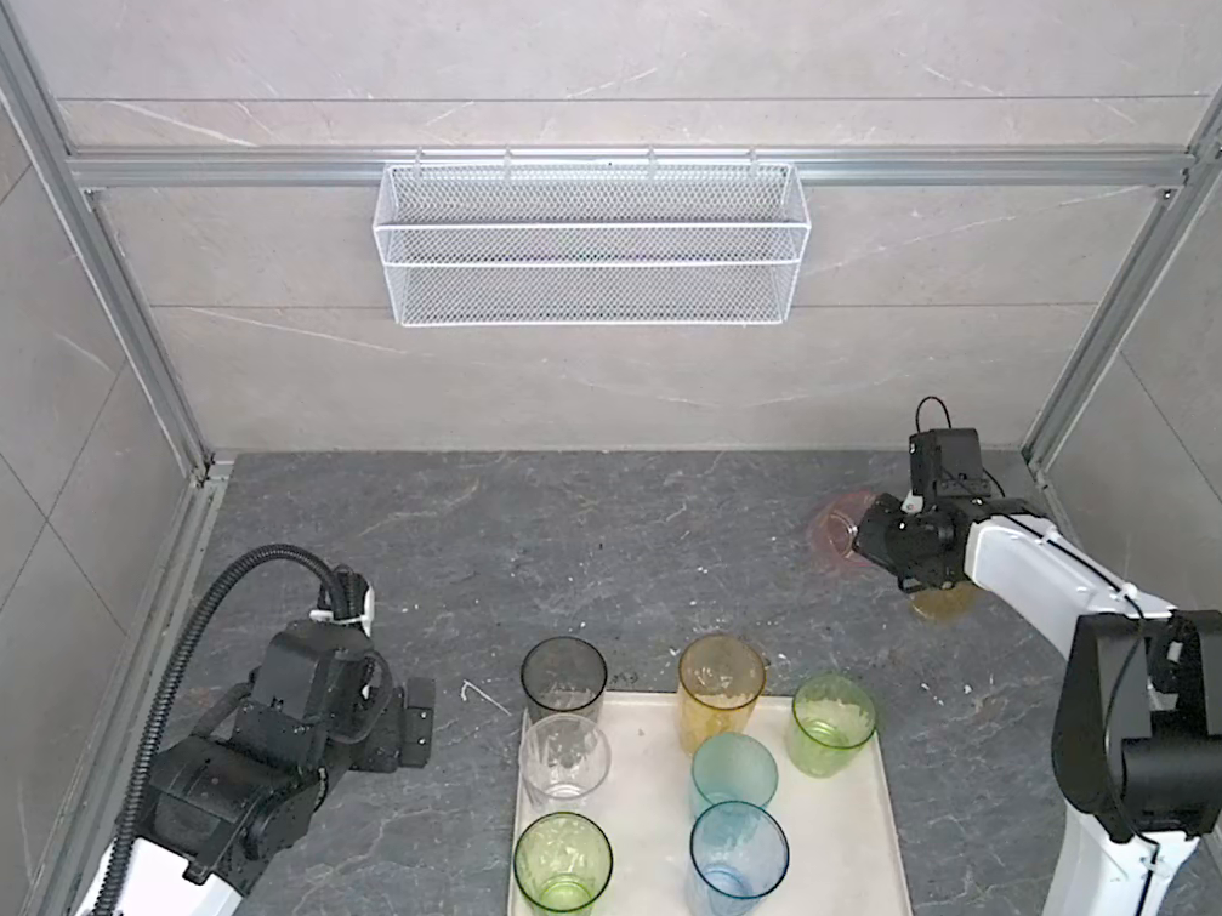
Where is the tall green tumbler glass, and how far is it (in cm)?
(562, 874), 84.7 cm
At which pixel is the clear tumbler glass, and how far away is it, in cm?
(564, 756), 87.4 cm
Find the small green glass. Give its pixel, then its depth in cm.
(833, 715), 96.0 cm
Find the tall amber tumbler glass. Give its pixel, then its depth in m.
(716, 699), 0.830 m
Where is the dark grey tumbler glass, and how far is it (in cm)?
(553, 667), 85.9 cm
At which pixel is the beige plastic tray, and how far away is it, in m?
(711, 852), 0.740 m
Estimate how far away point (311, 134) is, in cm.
92.5
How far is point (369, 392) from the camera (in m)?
1.20
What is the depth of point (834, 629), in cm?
105.2
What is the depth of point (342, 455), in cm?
124.8
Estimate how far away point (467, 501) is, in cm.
118.4
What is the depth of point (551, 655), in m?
0.85
